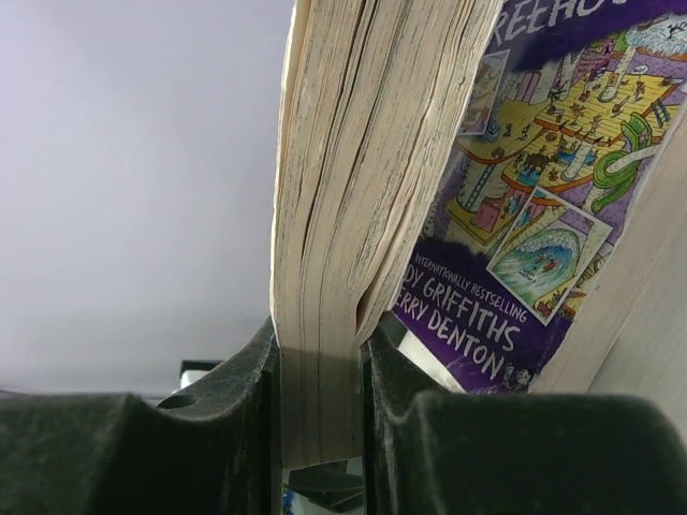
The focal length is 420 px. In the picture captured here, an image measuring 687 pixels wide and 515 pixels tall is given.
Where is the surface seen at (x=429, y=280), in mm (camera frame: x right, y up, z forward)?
(41, -10, 206)

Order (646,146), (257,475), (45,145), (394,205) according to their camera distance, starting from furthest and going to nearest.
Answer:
(45,145), (646,146), (394,205), (257,475)

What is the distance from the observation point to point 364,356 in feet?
0.347

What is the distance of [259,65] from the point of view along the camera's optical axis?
0.664 meters

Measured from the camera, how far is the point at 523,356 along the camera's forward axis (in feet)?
0.495

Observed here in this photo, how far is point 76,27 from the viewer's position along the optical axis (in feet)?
1.837

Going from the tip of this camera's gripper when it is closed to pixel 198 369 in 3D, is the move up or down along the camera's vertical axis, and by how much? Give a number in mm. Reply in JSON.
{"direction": "down", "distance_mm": 168}

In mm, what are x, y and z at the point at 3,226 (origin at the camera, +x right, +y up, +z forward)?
(-527, 52, 638)

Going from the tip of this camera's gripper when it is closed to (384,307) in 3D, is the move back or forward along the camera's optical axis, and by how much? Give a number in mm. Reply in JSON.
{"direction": "back", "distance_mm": 39}

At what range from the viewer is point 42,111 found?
590 millimetres

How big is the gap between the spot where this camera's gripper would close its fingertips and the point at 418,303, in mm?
75

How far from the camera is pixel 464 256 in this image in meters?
0.189

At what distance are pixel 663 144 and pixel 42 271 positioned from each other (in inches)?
32.48

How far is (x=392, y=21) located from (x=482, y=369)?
0.131 metres

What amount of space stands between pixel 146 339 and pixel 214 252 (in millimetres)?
223

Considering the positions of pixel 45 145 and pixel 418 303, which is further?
pixel 45 145

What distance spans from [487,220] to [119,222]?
681 millimetres

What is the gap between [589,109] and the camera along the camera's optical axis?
14.6 cm

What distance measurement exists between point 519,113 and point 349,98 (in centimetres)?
11.5

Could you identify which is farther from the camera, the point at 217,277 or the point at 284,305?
the point at 217,277

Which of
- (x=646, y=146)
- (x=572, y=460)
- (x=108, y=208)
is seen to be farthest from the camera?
(x=108, y=208)

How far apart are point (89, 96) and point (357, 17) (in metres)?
0.668

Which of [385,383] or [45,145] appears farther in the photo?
[45,145]

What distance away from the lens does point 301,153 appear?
0.091 meters

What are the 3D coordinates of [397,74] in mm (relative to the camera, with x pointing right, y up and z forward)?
(11, 40, 89)

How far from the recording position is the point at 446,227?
0.203m

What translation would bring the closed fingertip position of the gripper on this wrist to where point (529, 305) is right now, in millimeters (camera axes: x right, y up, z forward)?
(73, 3, 4)
